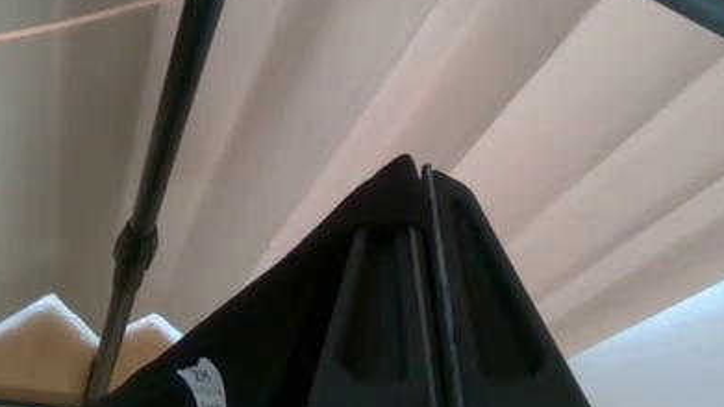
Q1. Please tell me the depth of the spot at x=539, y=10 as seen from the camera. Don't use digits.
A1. Sixty-one centimetres

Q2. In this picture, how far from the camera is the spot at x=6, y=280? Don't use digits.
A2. One hundred seven centimetres

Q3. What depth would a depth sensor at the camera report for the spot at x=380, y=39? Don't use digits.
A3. Sixty-five centimetres

